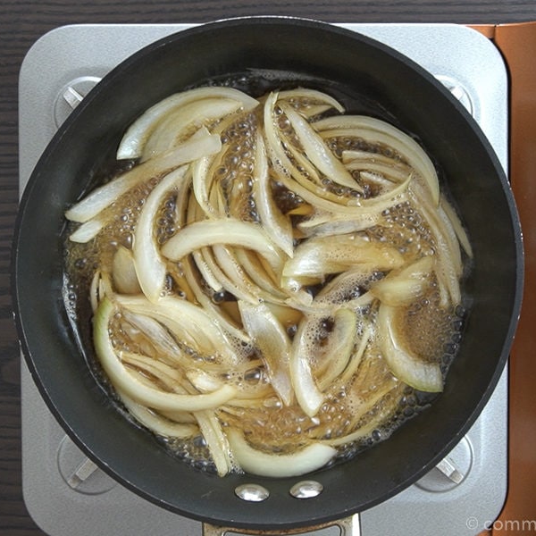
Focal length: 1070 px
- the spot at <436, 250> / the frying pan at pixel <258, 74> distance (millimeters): 129
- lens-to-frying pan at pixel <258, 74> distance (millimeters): 553
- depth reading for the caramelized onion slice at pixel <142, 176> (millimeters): 546
